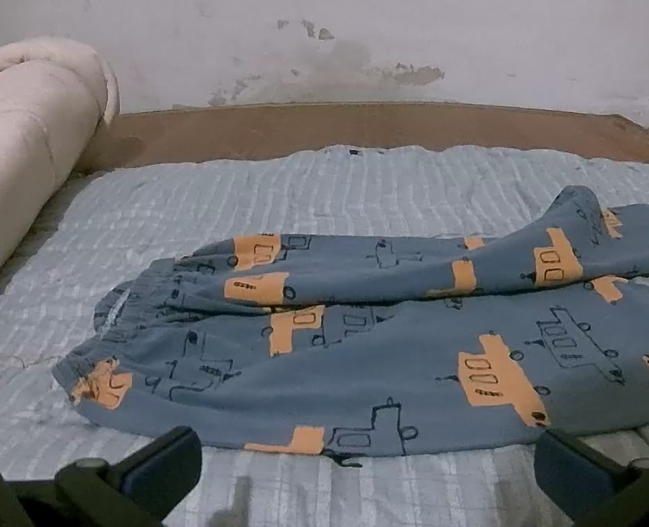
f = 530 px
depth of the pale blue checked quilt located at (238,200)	61.6 centimeters.
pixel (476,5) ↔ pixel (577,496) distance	155.0 centimeters.
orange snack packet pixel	Can't see any orange snack packet.
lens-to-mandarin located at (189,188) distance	Not in this picture.
